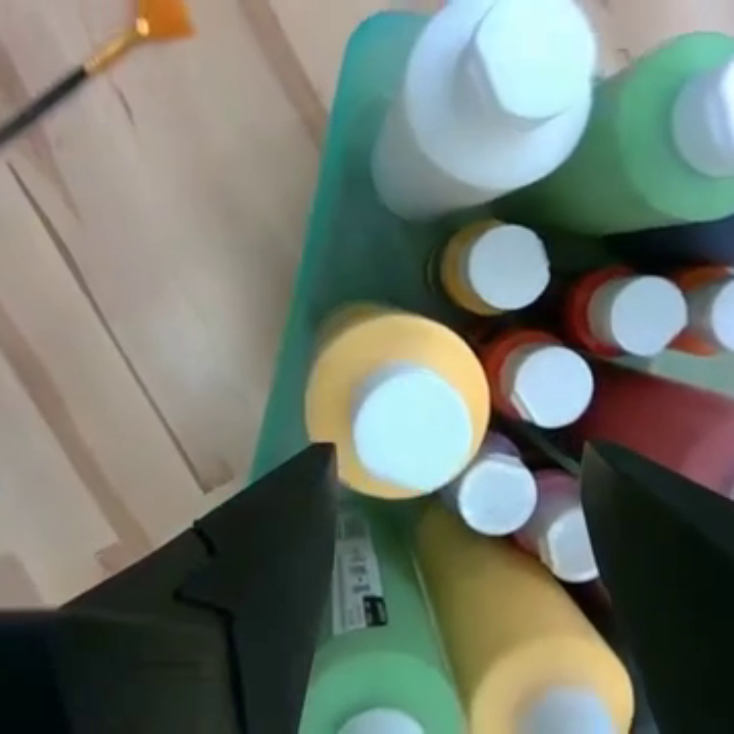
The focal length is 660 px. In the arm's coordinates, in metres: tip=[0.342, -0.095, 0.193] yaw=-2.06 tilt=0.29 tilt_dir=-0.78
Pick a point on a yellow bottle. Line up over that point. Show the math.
Yellow bottle: at (392, 404)
Where the gripper would land: (446, 427)
Gap right in the picture ≈ -0.012 m
Gap up in the picture ≈ 0.005 m
Picture right, in the arm's axes = (cos(yaw), sin(yaw)) = (cos(-2.06), sin(-2.06)) = (-0.470, -0.883)
Picture up, in the arm's axes = (-sin(yaw), cos(yaw)) = (0.883, -0.470)
Move = gap right × picture right + gap up × picture up = -0.012 × (-0.470, -0.883) + 0.005 × (0.883, -0.470) = (0.010, 0.008) m
Target = tip + move = (0.342, -0.095) + (0.010, 0.008) = (0.352, -0.087) m
Distance to move = √(0.010² + 0.008²) = 0.013 m
Lined up to begin with (within 0.02 m)? 0.013 < 0.02, so yes
